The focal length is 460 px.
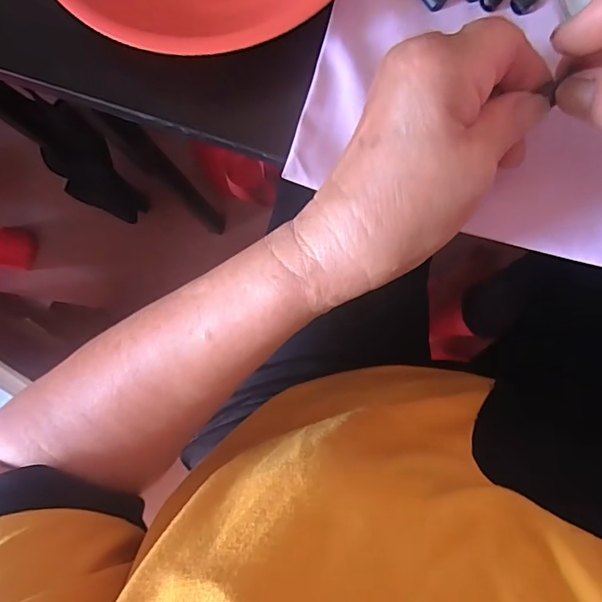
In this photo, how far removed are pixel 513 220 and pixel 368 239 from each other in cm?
10.7

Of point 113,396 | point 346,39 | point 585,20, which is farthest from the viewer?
point 346,39

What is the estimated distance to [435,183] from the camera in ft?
0.561

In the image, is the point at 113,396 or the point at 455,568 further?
the point at 113,396

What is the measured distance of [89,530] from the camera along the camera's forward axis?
21.0 centimetres

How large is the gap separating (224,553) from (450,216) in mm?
149

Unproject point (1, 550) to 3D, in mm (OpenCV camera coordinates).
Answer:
(-120, 101, 189)

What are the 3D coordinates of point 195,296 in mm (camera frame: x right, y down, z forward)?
(-47, -1, 217)

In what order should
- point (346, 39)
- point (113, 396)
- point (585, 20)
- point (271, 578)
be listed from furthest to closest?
point (346, 39)
point (113, 396)
point (585, 20)
point (271, 578)

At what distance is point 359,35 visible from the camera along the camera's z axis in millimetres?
258

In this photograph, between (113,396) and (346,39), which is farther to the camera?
(346,39)

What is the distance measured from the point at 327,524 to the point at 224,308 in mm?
98

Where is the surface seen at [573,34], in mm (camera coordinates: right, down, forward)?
(104, -100, 176)

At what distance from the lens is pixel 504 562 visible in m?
0.162

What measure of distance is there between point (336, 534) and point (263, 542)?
2.6cm

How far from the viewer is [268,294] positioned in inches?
7.73

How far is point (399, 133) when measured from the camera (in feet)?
0.558

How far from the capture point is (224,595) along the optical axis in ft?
0.473

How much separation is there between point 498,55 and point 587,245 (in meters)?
0.116

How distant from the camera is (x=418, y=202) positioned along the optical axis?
0.174 m

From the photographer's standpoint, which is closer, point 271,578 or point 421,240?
point 271,578

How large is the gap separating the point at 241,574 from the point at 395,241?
0.429ft

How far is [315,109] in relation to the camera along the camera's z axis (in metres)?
0.259
